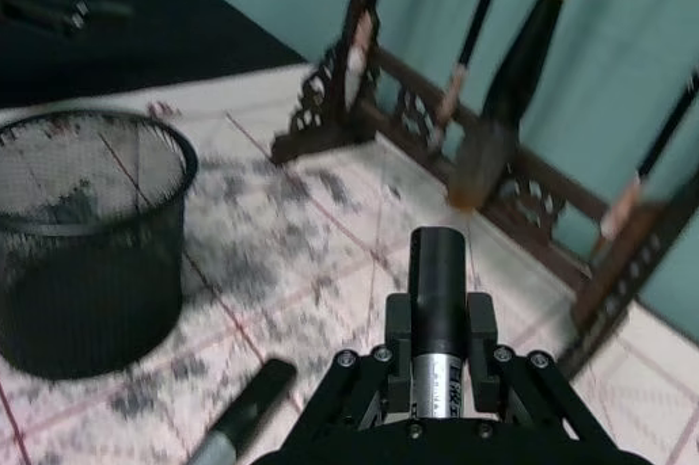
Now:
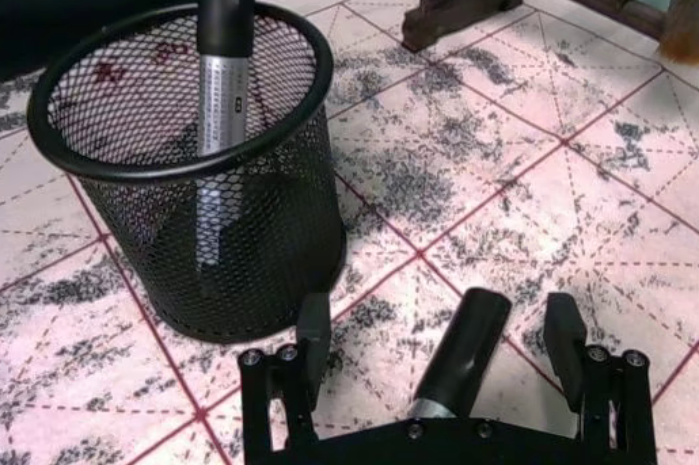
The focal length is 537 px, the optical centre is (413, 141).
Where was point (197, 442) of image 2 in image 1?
[9, 458]
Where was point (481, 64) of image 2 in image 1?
[328, 184]
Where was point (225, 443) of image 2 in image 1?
[35, 462]
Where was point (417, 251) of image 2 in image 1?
[237, 324]
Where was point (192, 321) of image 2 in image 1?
[29, 358]
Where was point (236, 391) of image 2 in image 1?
[55, 421]
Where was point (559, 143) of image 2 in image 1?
[371, 256]
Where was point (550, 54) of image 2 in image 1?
[384, 185]
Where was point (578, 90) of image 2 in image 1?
[398, 217]
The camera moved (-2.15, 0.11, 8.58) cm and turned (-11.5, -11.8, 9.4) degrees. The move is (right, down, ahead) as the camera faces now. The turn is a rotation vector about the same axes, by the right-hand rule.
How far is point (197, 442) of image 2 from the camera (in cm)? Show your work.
Same point in image 1: (9, 458)
Lens distortion: small
With the camera's turn undone = (9, 458) rotated by (11.5, 11.8, -9.4) degrees = (224, 343)
Parallax in y = 343 - 442 = -99 px
Pixels from centre = 343 - 141 = 202 px
Depth = (focal length * move down - pixels from centre * move ahead) / parallax = (537 * 0.11 - 202 * 8.58) / (-99) = (59.07 - 1733.16) / (-99) = -1674.09 / (-99) = 16.9 cm
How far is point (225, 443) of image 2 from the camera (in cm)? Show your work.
Same point in image 1: (35, 462)
Lens distortion: small
With the camera's turn undone = (35, 462) rotated by (11.5, 11.8, -9.4) degrees = (243, 345)
Parallax in y = 345 - 443 = -98 px
Pixels from centre = 345 - 141 = 204 px
Depth = (focal length * move down - pixels from centre * move ahead) / parallax = (537 * 0.11 - 204 * 8.58) / (-98) = (59.07 - 1750.32) / (-98) = -1691.25 / (-98) = 17.3 cm
